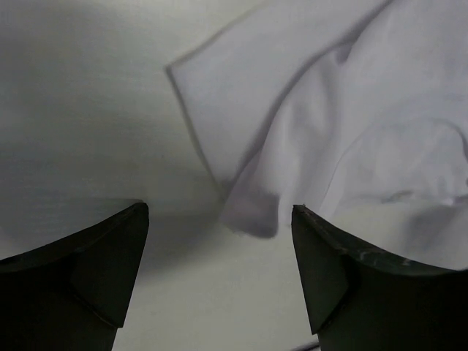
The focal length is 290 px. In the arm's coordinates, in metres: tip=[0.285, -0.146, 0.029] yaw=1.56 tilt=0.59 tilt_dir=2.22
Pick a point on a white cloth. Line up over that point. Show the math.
White cloth: at (327, 105)
Spot straight below the gripper: (203, 192)
Error right in the picture ≈ 0.081 m
Error up in the picture ≈ 0.040 m
Picture right, in the arm's axes = (cos(yaw), sin(yaw)) = (cos(1.56), sin(1.56)) = (0.011, 1.000)
Picture up, in the arm's axes = (-sin(yaw), cos(yaw)) = (-1.000, 0.011)
Move = error right · picture right + error up · picture up = 0.081 · (0.011, 1.000) + 0.040 · (-1.000, 0.011) = (-0.039, 0.081) m
Goal = tip + move = (0.285, -0.146) + (-0.039, 0.081) = (0.246, -0.065) m
Distance to move = √((-0.039)² + 0.081²) = 0.090 m
Lined up before the move (within 0.02 m)? 0.090 ≥ 0.02, so no
